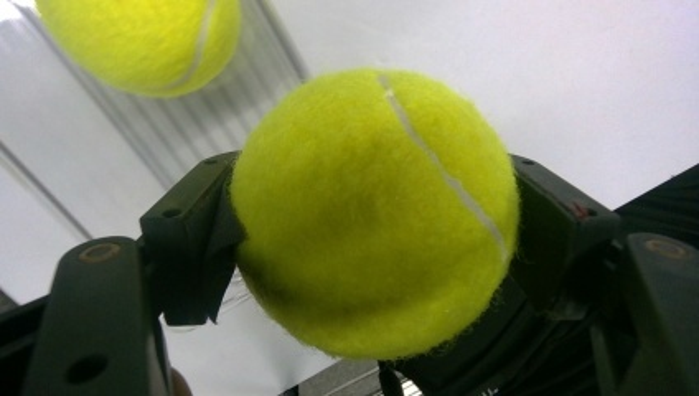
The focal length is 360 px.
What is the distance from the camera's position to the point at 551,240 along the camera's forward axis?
7.8 centimetres

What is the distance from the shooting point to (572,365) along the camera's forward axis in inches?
12.40

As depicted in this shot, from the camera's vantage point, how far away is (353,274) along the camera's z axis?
0.07 metres

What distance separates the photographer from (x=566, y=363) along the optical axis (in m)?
0.32

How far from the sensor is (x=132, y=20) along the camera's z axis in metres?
0.11

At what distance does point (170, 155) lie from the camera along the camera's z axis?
0.629 ft

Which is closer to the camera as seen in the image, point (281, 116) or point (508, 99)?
point (281, 116)

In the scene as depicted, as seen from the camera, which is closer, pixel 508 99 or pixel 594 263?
pixel 594 263

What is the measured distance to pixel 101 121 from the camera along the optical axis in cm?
18.0

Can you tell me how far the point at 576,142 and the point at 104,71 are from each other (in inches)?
10.09

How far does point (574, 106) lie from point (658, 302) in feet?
0.67

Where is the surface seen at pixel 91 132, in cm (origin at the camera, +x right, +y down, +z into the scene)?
(-13.2, -3.3, 18.1)

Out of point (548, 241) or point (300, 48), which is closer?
point (548, 241)

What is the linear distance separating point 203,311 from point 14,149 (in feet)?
0.58

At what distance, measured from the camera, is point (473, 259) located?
7.1cm

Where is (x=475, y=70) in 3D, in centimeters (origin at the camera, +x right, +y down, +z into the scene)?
(7.2, -7.3, 20.4)

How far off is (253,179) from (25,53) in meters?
0.17

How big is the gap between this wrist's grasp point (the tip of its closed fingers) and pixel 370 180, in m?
0.04

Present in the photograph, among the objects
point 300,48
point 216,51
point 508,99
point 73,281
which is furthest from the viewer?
point 508,99

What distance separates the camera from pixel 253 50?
18.1 cm

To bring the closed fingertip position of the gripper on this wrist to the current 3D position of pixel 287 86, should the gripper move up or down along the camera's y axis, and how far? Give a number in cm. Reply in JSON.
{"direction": "up", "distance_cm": 5.5}

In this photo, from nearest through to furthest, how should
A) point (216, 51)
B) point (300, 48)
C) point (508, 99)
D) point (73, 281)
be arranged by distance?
point (73, 281) → point (216, 51) → point (300, 48) → point (508, 99)

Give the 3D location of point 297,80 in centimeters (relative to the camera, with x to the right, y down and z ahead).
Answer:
(-2.8, -6.3, 18.9)

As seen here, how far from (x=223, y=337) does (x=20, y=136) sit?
0.518 ft

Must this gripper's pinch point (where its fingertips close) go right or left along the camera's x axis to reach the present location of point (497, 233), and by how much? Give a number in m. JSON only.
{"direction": "right", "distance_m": 0.025}

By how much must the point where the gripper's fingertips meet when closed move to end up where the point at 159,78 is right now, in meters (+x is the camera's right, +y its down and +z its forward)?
(-0.074, -0.039, 0.021)

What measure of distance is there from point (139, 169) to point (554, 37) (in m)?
0.24
